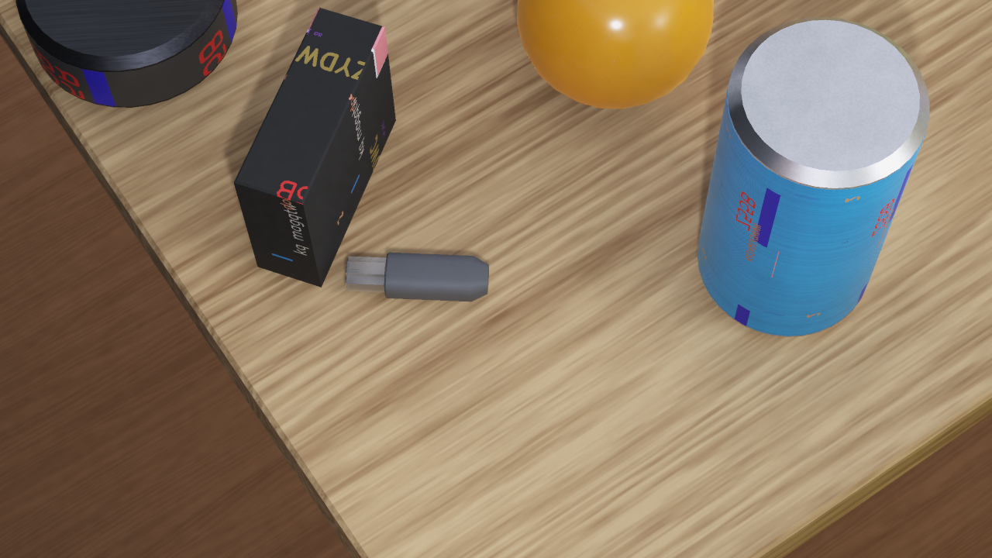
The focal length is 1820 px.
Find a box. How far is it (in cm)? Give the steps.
Position in the image: (318, 147)
Edge pixels: (262, 268), (371, 23)
Size in pixels = √((371 − 262)² + (268 − 23)²) = 268 px
Real size ≈ 10.3 cm
Distance from the camera = focal length × real size / size in pixels = 1820 × 10.3 / 268 = 69.9 cm
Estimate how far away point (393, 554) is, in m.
0.653
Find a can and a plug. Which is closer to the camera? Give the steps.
Can: at (808, 173), depth ≈ 58.3 cm
Plug: at (419, 276), depth ≈ 68.8 cm
Comparison: 58.3 < 68.8
Answer: can
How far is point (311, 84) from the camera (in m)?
0.662
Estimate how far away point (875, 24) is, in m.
0.752
